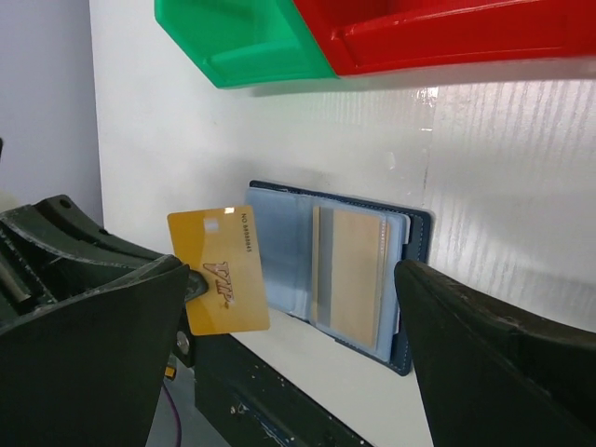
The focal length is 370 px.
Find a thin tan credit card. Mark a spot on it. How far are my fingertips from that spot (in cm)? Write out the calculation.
Where the fingertips would meet: pixel (289, 266), depth ≈ 14.9 cm
Thin tan credit card: pixel (214, 241), depth ≈ 22.8 cm
Forward = object depth − fingertip depth = 22.8 − 14.9 = 7.9 cm
Right of the fingertips ≈ -4.8 cm
Down from the fingertips ≈ -0.6 cm
Straight-line distance = √(forward² + right² + down²) = √(7.9² + (-4.8)² + (-0.6)²) = 9.3 cm
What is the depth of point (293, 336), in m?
0.301
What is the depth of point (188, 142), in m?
0.384
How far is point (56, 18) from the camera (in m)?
0.578
